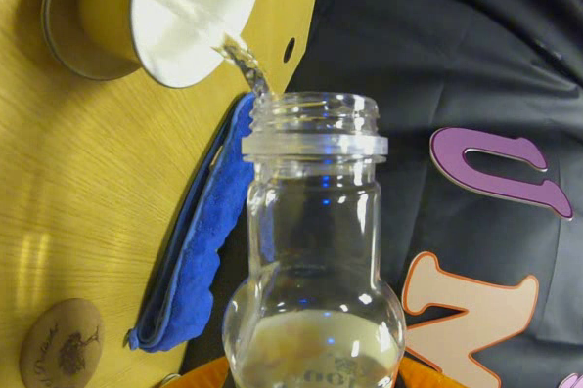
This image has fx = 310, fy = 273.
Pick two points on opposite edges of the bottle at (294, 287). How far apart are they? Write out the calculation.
True span: about 5.0 cm
Opposite edges: (239, 287), (389, 287)
Apparent span = 389 - 239 = 150 px
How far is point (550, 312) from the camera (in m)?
0.547
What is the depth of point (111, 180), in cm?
17.5
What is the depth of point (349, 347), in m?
0.087
